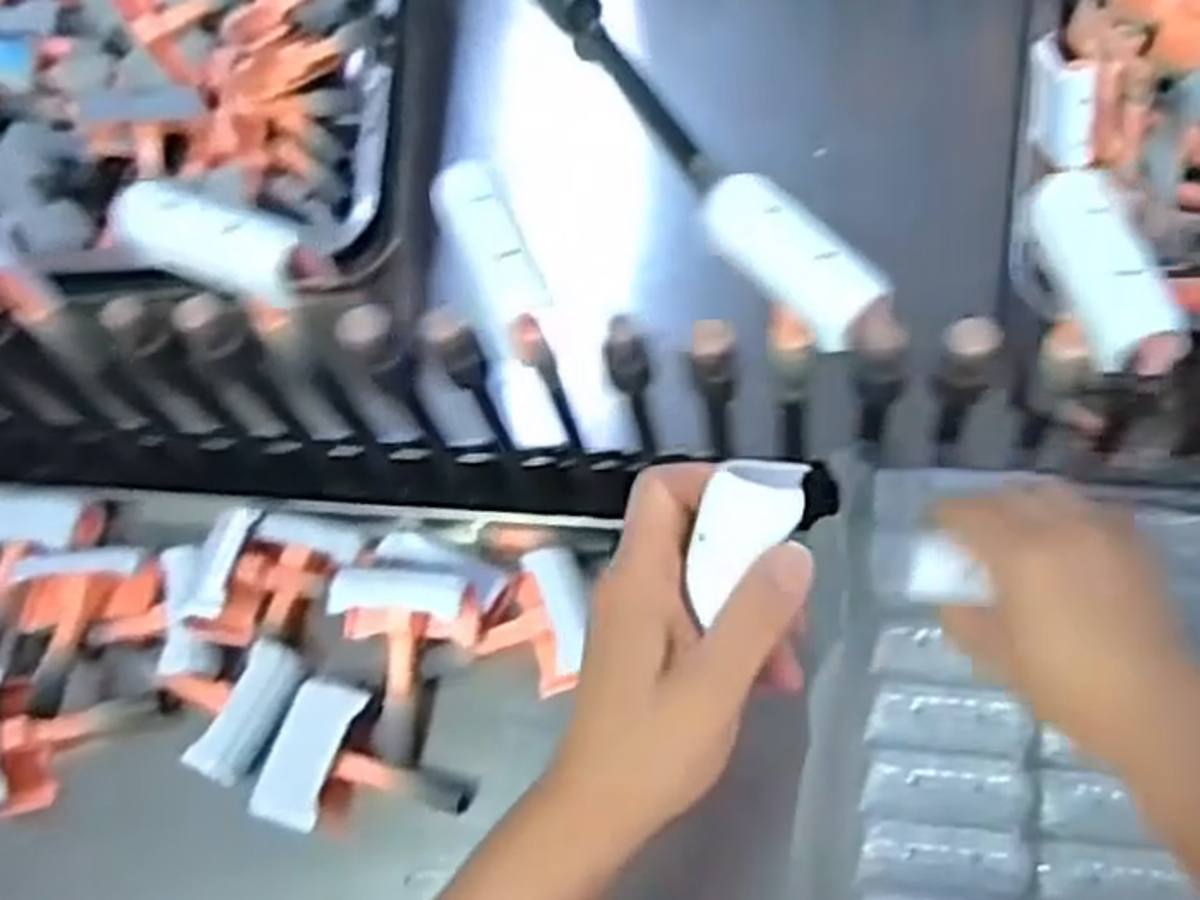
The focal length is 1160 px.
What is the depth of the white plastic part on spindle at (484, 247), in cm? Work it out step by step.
Endpoints: (440, 173), (517, 356)
Physical size ≈ 7.8 cm
Size in pixels = √((517 − 440)² + (356 − 173)²) = 199 px
Depth = focal length × physical size ÷ size in pixels = 1160 × 7.8 ÷ 199 = 45.5 cm
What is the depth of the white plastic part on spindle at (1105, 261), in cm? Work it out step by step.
Endpoints: (1047, 174), (1159, 374)
Physical size ≈ 8.6 cm
Size in pixels = √((1159 − 1047)² + (374 − 174)²) = 229 px
Depth = focal length × physical size ÷ size in pixels = 1160 × 8.6 ÷ 229 = 43.6 cm
